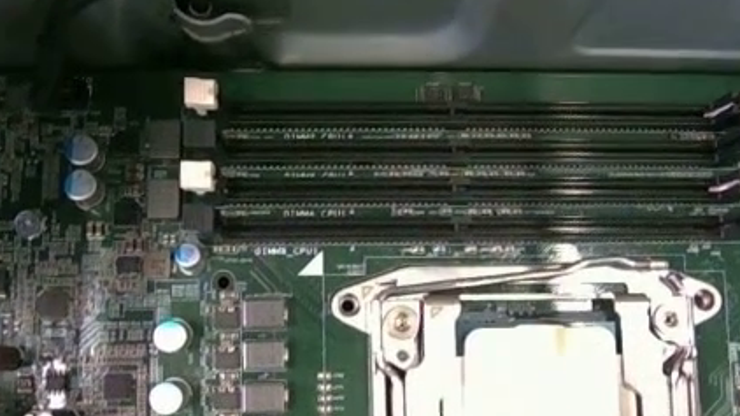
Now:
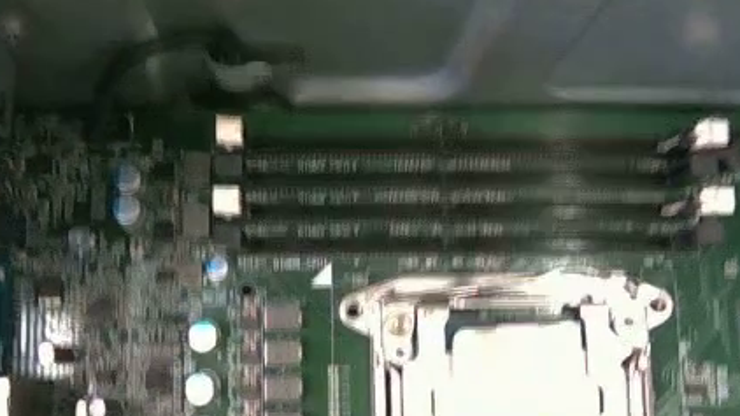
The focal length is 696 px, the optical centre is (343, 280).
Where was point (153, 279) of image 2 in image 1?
[113, 270]
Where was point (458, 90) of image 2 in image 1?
[470, 48]
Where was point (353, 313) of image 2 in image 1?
[348, 309]
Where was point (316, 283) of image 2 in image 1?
[305, 274]
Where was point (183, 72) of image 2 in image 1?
[146, 24]
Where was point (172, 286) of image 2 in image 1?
[136, 278]
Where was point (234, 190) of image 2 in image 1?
[206, 163]
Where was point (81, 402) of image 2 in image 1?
[28, 414]
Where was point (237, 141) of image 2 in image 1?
[210, 105]
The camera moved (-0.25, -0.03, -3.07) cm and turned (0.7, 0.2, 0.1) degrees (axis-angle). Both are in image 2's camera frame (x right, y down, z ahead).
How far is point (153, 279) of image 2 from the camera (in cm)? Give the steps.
Same point in image 1: (113, 270)
Lens distortion: small
With the camera's turn undone = (113, 270) rotated by (-0.7, -0.2, -0.1) degrees = (110, 279)
Disparity in x = 110 − 153 = -43 px
Pixels from centre = 110 − 343 = -233 px
Depth = (focal length × move right − pixels from centre × move ahead) ÷ disparity = (696 × (-0.25) − (-233) × (-3.07)) ÷ (-43) = (-174 − 715.31) ÷ (-43) = -889.31 ÷ (-43) = 20.7 cm
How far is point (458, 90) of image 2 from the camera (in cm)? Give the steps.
Same point in image 1: (470, 48)
Lens distortion: small
With the camera's turn undone = (470, 48) rotated by (-0.7, -0.2, -0.1) degrees = (467, 57)
Disparity in y = 57 − 90 = -33 px
Pixels from centre = 57 − 280 = -223 px
Depth = (focal length × move down − pixels from centre × move ahead) ÷ disparity = (696 × (-0.03) − (-223) × (-3.07)) ÷ (-33) = (-20.88 − 684.61) ÷ (-33) = -705.49 ÷ (-33) = 21.4 cm
